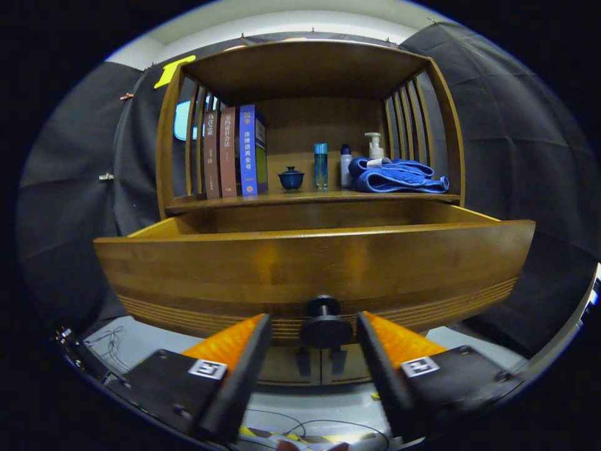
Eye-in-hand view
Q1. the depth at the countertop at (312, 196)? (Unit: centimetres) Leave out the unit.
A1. 31.5

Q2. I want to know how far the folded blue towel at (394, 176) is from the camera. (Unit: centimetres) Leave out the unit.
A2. 32.9

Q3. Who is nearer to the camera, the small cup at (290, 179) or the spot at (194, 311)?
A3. spot at (194, 311)

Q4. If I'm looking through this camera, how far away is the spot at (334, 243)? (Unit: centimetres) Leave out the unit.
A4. 15.2

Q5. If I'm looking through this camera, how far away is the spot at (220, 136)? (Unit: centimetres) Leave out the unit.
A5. 44.4

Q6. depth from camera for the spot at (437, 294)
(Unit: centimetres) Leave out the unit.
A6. 15.9

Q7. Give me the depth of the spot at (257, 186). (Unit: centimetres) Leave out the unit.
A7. 49.6

